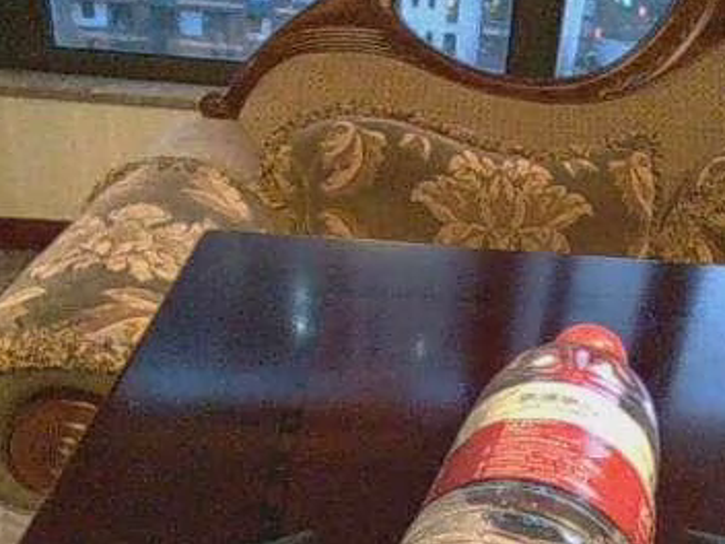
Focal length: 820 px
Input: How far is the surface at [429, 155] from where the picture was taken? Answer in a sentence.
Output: Along the camera's viewing axis, the surface at [429, 155] is 126.5 cm out.
